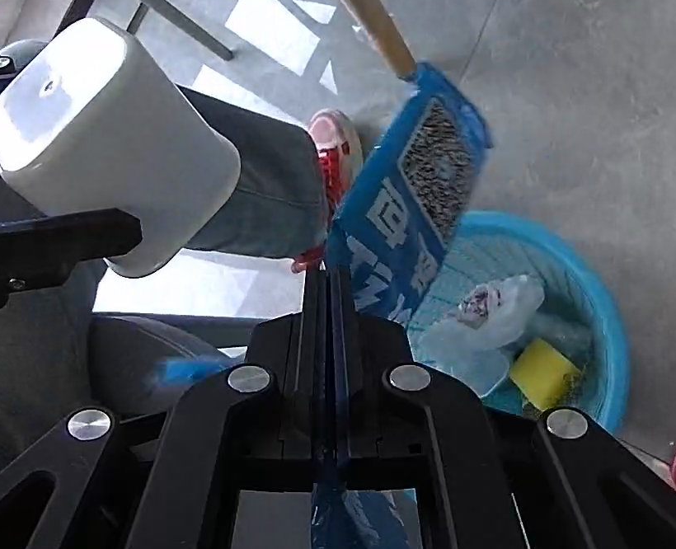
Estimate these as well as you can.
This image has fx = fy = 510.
Operator: Along the viewing direction, how far away is the point at x=341, y=254?
a: 11.5 inches
b: 5.5 inches
Robot: b
Operator: please estimate depth for the point at x=624, y=306
a: 30.2 inches
b: 21.4 inches
c: 42.6 inches
Robot: b
Operator: Which is closer to where the photo was taken from, the point at x=30, y=283 or the point at x=254, y=72?
a: the point at x=30, y=283
b: the point at x=254, y=72
Robot: a
Operator: Is the point at x=410, y=159 farther from the camera than the point at x=634, y=279?
a: Yes
b: No
Robot: b
Operator: Find the distance between the point at x=639, y=429 and the point at x=341, y=254.
a: 12.0 inches
b: 72.6 inches
c: 21.9 inches
d: 39.9 inches
Robot: c
